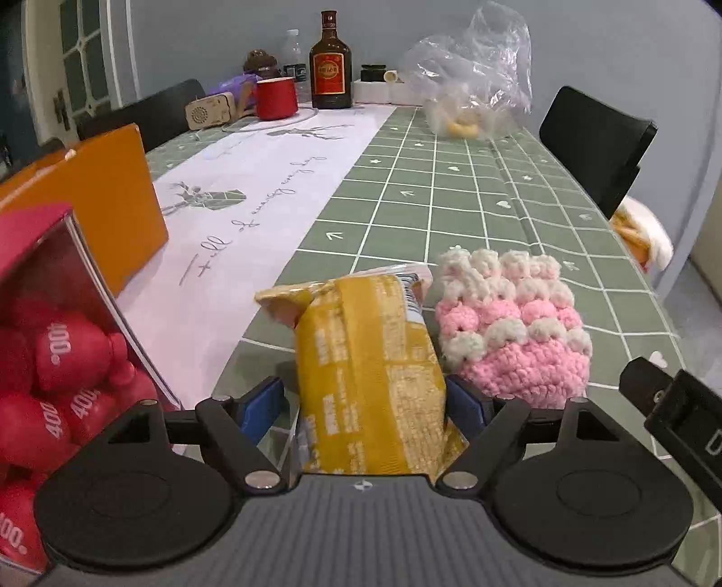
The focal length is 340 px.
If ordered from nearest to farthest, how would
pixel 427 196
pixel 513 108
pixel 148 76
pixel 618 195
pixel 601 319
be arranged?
pixel 601 319 → pixel 427 196 → pixel 618 195 → pixel 513 108 → pixel 148 76

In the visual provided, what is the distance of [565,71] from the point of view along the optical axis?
2.026ft

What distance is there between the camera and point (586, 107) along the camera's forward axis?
438 mm

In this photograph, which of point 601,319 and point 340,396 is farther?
point 601,319

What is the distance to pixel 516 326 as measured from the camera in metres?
0.142

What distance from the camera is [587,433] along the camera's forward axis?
0.250 ft

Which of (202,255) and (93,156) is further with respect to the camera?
(202,255)

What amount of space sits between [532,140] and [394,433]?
0.601 metres

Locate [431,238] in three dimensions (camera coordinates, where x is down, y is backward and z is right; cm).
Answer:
(-5.0, -25.8, 5.2)

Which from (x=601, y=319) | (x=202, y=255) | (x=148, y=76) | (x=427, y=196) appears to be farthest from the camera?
(x=148, y=76)

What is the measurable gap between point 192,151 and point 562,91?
76.6 cm

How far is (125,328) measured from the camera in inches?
4.17

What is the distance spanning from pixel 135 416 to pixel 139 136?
0.235m

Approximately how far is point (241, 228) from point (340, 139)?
280 mm

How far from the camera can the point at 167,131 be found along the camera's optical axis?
24.34 inches

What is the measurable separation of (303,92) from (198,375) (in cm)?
79.1

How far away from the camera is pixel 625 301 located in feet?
0.654

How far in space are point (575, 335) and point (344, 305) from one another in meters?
0.112

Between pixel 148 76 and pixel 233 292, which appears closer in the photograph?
pixel 233 292

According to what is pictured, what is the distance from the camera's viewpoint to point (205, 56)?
0.736 metres

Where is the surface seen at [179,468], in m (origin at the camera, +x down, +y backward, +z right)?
(0.035, -0.057, -0.039)

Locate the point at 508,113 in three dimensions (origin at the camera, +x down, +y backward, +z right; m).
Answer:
(-0.284, -0.418, 0.218)

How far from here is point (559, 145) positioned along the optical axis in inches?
20.67
